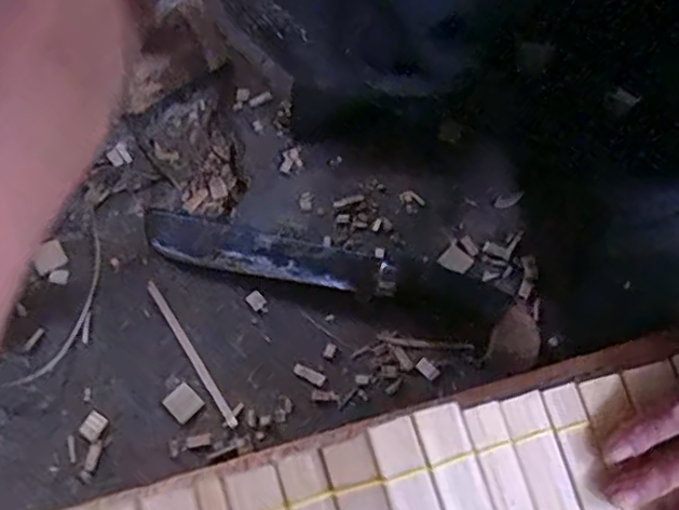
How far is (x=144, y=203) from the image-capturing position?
1.847 ft

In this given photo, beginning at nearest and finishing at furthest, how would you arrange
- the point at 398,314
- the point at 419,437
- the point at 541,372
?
the point at 419,437, the point at 541,372, the point at 398,314

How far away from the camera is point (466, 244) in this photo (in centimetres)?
53.9

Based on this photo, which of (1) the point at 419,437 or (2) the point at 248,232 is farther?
(2) the point at 248,232

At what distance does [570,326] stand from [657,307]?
0.07m

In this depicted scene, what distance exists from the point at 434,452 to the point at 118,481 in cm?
26.8

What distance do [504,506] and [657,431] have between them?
0.09m

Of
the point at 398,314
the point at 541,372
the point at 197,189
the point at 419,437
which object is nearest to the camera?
the point at 419,437

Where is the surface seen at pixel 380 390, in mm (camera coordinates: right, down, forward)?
(32, 106, 493)

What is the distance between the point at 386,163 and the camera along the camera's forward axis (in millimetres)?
568

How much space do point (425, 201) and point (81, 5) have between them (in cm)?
34.0

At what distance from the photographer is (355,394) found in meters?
0.49

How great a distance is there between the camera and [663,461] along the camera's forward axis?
31.4cm

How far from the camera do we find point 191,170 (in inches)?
23.01

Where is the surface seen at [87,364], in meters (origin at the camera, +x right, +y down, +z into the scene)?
(-0.200, 0.087, 0.504)

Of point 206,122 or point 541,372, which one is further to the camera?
point 206,122

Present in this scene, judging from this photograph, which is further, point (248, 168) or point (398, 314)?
point (248, 168)

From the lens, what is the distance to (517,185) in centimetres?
55.8

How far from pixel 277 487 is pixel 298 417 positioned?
0.17 meters

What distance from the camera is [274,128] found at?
584 mm

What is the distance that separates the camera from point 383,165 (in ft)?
1.87

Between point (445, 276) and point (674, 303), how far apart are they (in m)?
0.19

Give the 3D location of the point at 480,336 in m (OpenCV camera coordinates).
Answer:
(0.113, 0.065, 0.504)
